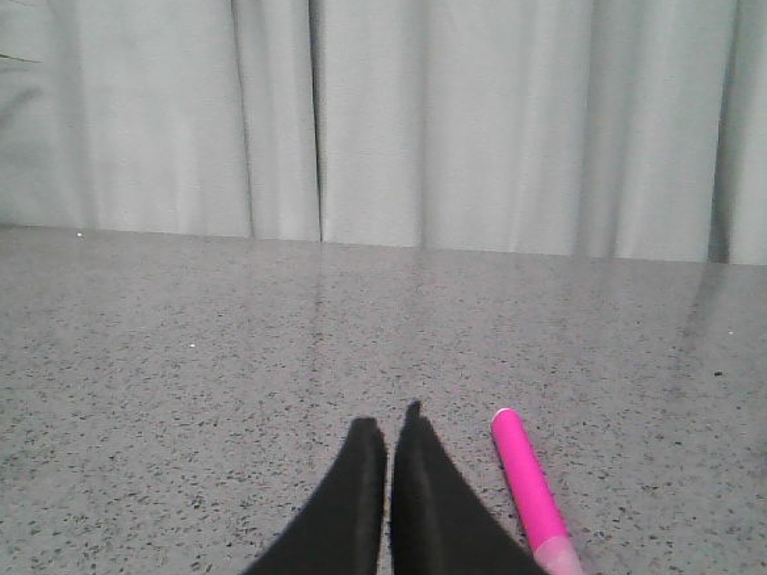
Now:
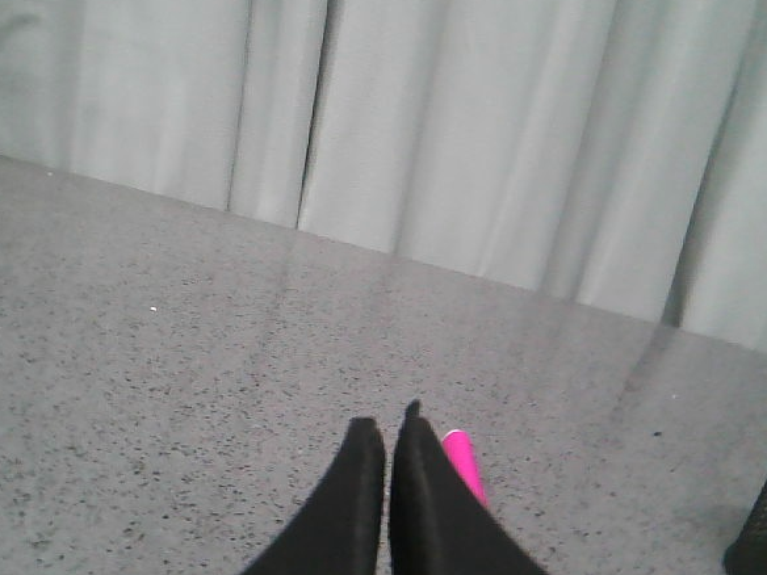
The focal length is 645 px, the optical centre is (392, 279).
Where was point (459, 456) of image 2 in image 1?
[509, 434]
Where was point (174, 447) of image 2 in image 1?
[228, 475]
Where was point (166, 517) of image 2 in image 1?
[230, 545]
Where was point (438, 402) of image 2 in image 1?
[484, 384]
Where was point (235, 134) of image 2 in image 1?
[244, 161]
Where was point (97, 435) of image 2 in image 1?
[154, 477]
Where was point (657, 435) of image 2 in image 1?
[718, 375]
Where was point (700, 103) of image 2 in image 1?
[703, 28]
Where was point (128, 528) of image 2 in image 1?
[195, 562]
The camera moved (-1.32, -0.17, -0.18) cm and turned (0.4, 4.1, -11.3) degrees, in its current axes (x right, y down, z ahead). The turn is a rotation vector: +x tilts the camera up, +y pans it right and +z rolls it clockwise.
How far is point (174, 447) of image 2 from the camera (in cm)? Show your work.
Match in image 1: (228, 475)
Lens distortion: small
Without the rotation = (228, 475) rotated by (-0.4, -4.1, 11.3) degrees = (141, 443)
Disparity in x = 141 - 174 = -33 px
Pixels from centre = 141 - 392 = -251 px
Depth = (focal length * move right - pixels from centre * move ahead) / disparity = (645 * (-1.32) - (-251) * (-0.18)) / (-33) = (-851.4 - 45.18) / (-33) = -896.58 / (-33) = 27.2 cm
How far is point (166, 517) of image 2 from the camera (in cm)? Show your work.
Match in image 1: (230, 545)
Lens distortion: small
Without the rotation = (230, 545) rotated by (-0.4, -4.1, 11.3) degrees = (128, 514)
Disparity in x = 128 - 166 = -38 px
Pixels from centre = 128 - 392 = -264 px
Depth = (focal length * move right - pixels from centre * move ahead) / disparity = (645 * (-1.32) - (-264) * (-0.18)) / (-38) = (-851.4 - 47.52) / (-38) = -898.92 / (-38) = 23.7 cm
